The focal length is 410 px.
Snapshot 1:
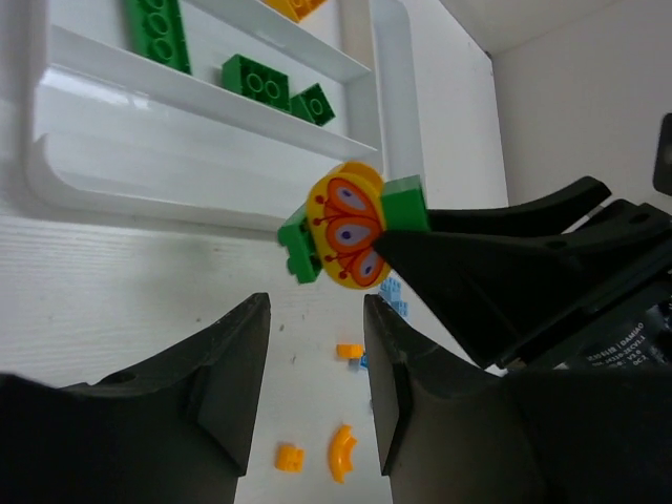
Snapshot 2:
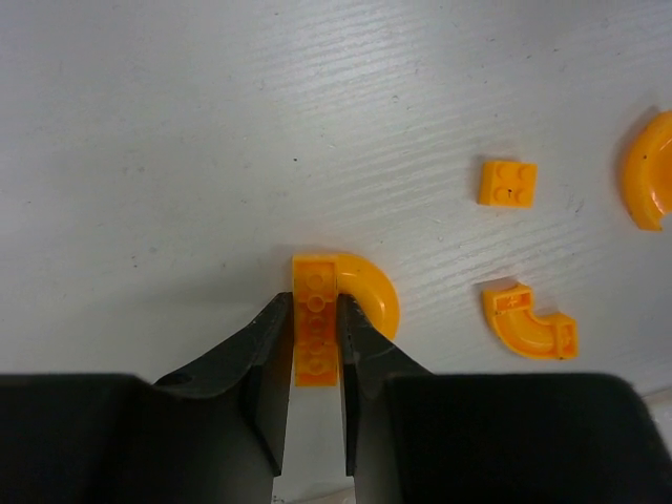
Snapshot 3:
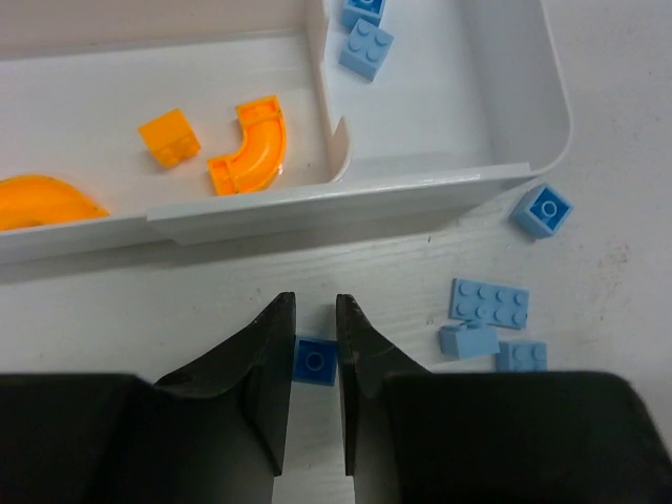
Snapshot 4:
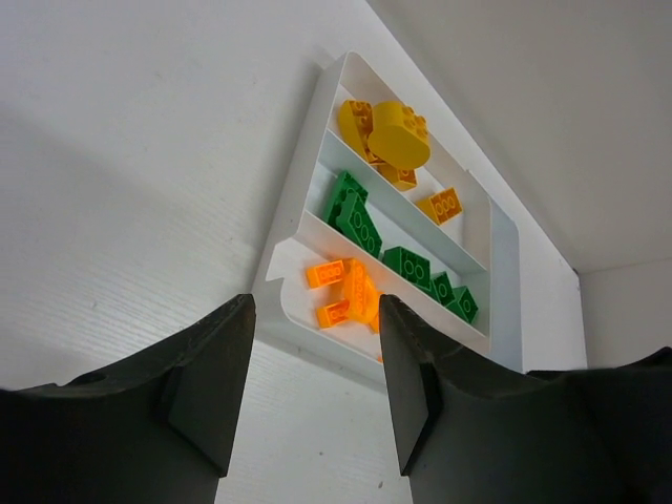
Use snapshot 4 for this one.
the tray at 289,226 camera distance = 27.7cm
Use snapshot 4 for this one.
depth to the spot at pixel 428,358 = 8.7cm
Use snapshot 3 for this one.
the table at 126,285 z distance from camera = 14.9cm
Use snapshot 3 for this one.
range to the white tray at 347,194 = 11.9cm
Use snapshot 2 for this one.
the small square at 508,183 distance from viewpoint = 14.4cm
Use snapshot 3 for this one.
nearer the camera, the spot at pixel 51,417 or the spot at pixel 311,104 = the spot at pixel 51,417
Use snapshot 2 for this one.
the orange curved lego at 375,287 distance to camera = 14.8cm
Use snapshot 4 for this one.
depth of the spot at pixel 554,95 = 57.1cm
